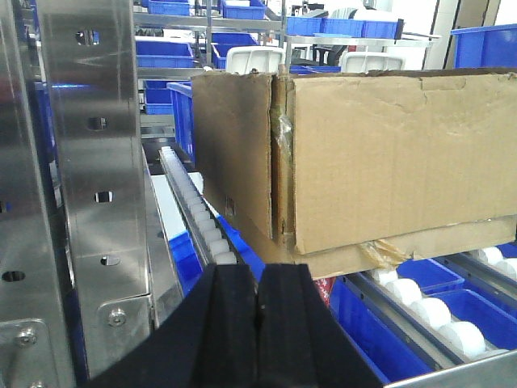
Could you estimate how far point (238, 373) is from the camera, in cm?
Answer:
7.5
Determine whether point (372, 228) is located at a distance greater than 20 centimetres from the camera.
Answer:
yes
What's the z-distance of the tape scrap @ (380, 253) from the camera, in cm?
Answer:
38.1
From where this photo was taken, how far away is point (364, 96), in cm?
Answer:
33.7
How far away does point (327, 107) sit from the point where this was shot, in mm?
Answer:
326
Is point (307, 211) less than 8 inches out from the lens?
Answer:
no
